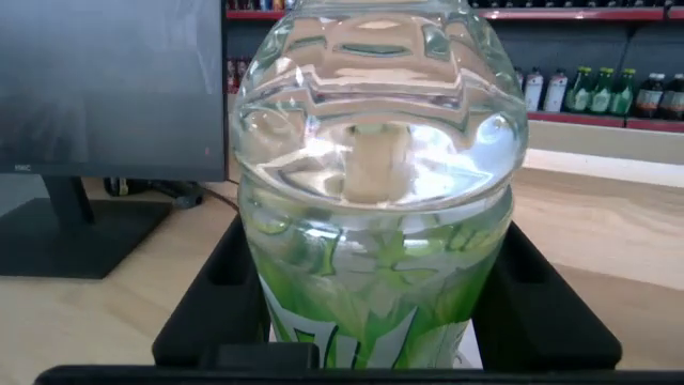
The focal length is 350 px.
How far does the camera sit from pixel (555, 217)?
A) 14.0cm
B) 24.9cm
C) 44.2cm
D) 78.5cm
C
Is pixel (218, 33) further away from the camera than pixel (535, 235)?
A) Yes
B) No
B
What's the straight distance from pixel (555, 217) over to pixel (649, 228)?
A) 9.6cm
B) 4.6cm
A
